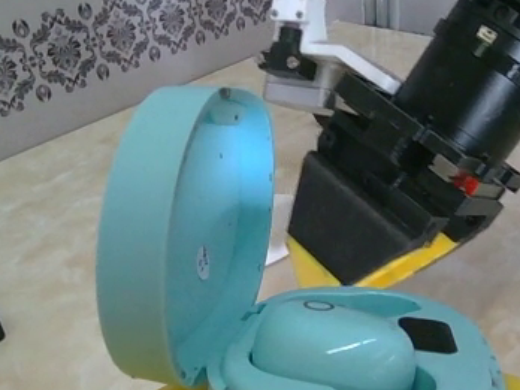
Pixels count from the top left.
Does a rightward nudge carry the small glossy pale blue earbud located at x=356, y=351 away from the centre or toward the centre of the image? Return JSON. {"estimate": "away from the centre"}
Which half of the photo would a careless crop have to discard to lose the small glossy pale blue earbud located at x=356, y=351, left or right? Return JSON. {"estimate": "right"}
